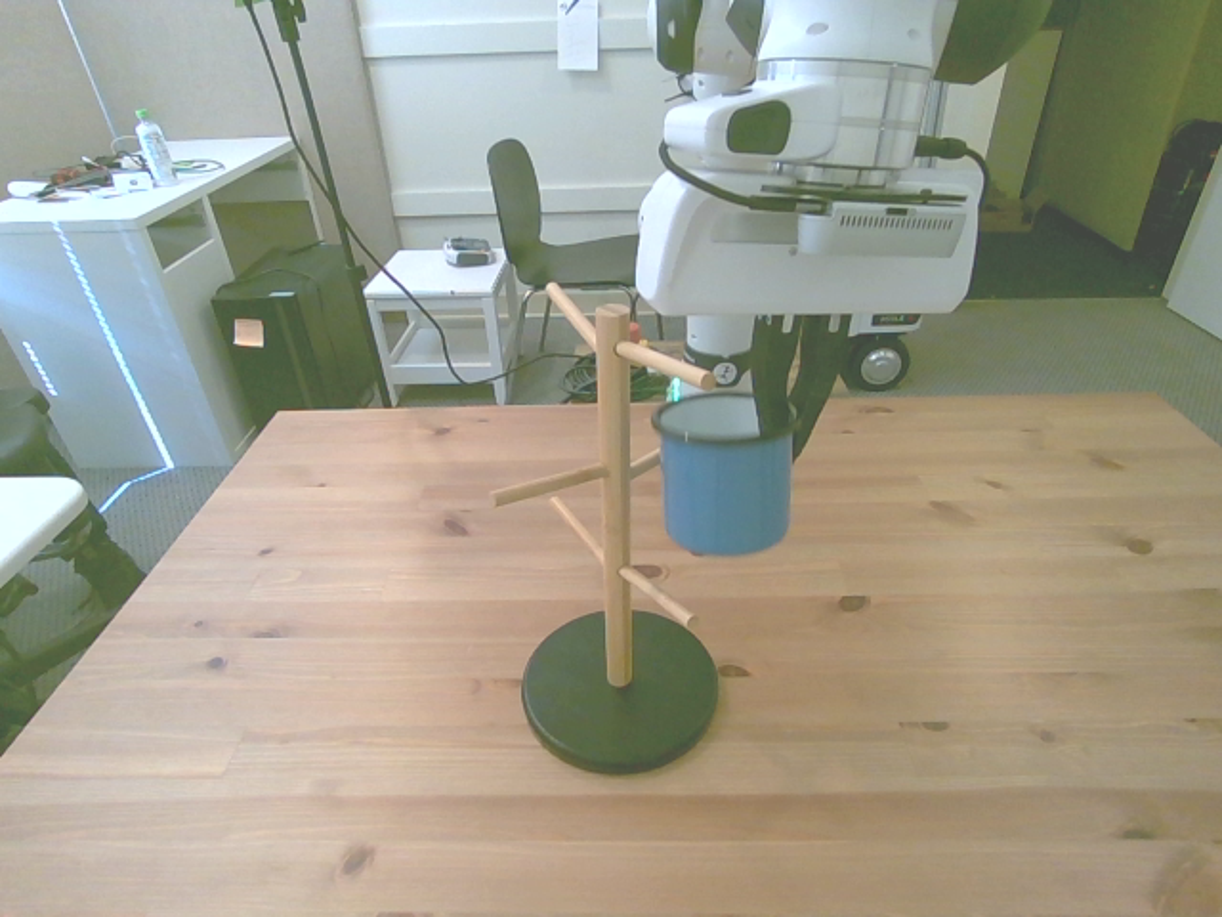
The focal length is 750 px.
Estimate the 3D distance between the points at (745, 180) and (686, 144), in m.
0.035
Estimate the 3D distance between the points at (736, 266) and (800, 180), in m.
0.054
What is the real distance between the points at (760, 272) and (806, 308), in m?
0.045
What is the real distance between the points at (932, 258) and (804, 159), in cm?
11.4
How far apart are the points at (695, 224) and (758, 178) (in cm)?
3.7
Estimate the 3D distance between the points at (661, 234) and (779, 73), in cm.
9.5
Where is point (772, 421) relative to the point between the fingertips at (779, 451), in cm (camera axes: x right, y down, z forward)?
-0.9, -1.9, -2.0
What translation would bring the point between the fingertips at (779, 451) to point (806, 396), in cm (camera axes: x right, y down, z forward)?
1.0, -3.3, -2.6
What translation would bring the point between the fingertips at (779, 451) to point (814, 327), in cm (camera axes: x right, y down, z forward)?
1.0, -7.2, -4.4
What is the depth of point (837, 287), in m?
0.421
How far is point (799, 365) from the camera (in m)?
0.445
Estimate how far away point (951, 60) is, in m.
0.437
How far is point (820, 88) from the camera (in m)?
0.358
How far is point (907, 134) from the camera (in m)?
0.372
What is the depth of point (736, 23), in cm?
43.4
